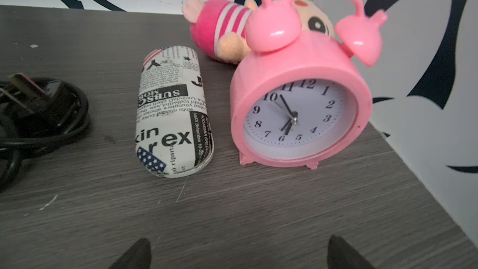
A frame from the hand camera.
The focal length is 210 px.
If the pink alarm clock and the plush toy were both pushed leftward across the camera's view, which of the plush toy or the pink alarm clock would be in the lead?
the plush toy
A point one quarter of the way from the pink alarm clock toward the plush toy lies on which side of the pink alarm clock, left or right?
left
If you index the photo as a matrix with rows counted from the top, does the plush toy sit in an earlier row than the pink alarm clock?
yes
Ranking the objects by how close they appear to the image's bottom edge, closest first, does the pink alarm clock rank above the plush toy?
yes
